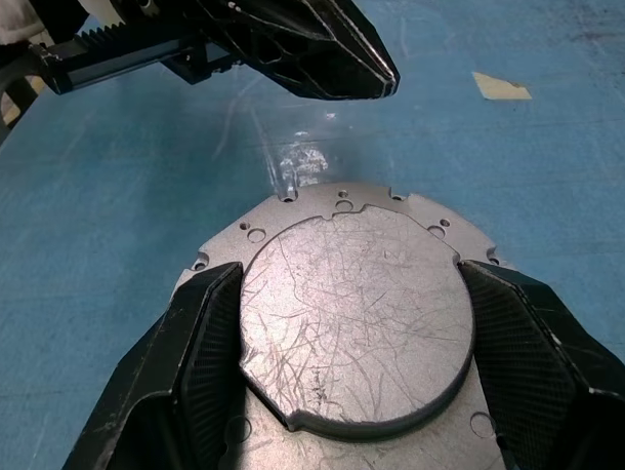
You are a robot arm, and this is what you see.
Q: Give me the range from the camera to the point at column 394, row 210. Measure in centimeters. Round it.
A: 11 centimeters
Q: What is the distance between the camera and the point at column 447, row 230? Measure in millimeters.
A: 109 millimeters
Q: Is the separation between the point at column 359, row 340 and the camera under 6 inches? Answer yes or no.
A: Yes
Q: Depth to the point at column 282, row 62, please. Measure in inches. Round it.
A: 4 inches
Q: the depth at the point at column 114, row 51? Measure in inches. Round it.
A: 5 inches
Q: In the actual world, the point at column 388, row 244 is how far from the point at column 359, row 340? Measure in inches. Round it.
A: 1 inch
